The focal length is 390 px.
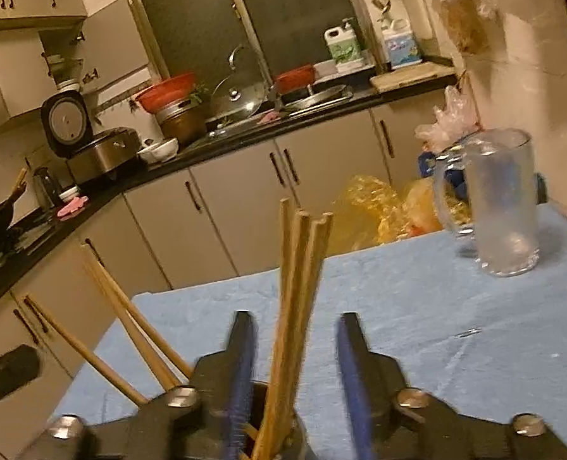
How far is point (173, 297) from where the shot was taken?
2.009 ft

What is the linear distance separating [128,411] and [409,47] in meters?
1.69

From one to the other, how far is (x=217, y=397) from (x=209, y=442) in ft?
0.04

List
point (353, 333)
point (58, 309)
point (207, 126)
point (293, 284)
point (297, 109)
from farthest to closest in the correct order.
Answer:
point (207, 126) > point (297, 109) > point (58, 309) > point (293, 284) > point (353, 333)

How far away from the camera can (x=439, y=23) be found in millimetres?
1146

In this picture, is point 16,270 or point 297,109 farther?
point 297,109

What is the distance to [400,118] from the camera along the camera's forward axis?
1300mm

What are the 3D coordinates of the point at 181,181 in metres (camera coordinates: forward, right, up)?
(1.541, -0.417, 0.198)

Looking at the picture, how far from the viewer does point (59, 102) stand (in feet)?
5.04

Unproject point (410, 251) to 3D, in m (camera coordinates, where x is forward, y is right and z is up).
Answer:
(0.506, 0.171, -0.029)

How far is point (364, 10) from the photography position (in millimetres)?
1593

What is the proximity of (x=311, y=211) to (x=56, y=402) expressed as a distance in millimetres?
1162

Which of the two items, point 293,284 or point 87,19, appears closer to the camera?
point 293,284

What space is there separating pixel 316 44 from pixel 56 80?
4.604 ft

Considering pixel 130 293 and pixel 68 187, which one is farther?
pixel 68 187

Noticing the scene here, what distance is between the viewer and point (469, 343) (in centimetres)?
32.8

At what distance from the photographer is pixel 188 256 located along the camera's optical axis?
5.613 feet

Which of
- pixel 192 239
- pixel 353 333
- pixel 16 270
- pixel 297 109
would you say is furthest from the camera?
pixel 192 239

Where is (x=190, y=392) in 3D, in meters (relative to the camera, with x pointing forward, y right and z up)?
(0.082, -0.021, -0.037)

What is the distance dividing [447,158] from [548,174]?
0.50m

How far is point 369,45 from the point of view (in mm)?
1705

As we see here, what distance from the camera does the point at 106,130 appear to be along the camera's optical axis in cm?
187.2

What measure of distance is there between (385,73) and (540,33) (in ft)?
3.45
